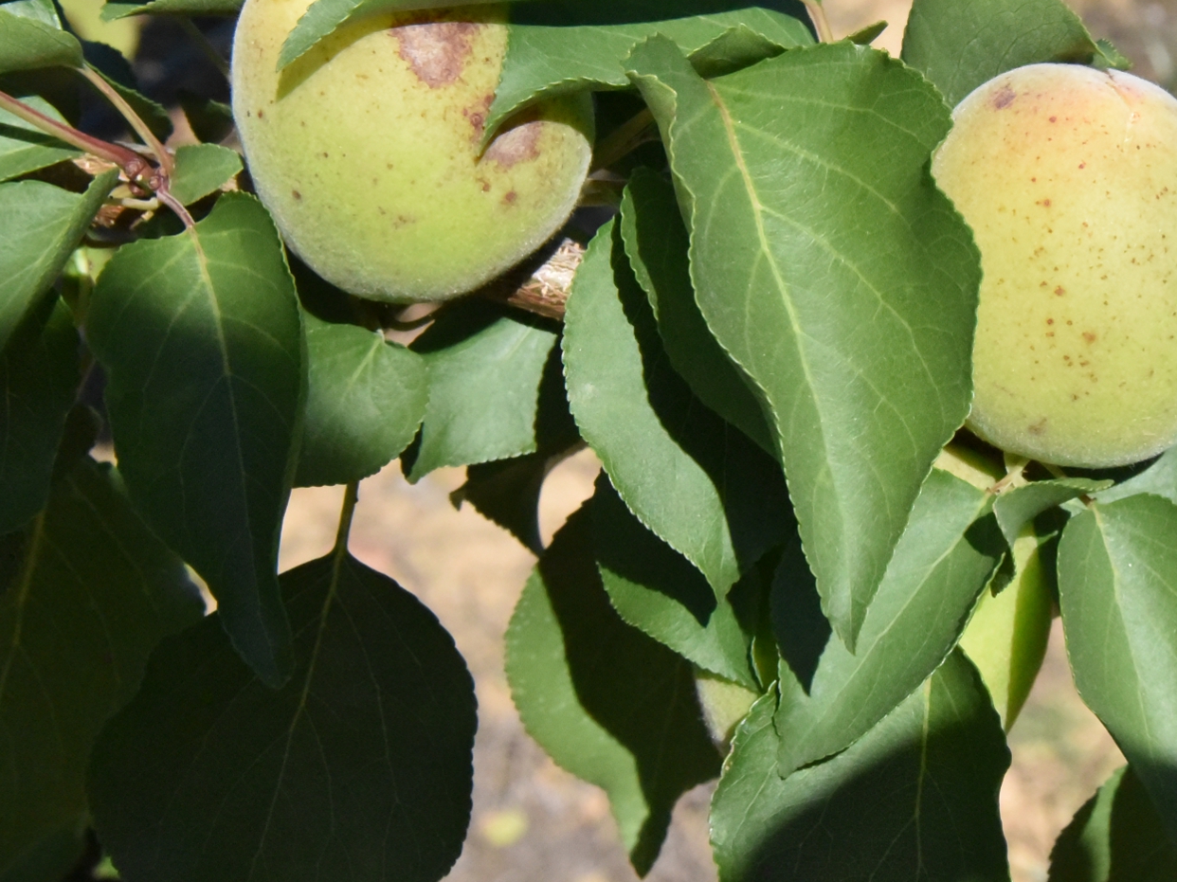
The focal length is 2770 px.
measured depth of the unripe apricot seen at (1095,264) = 32.2 cm
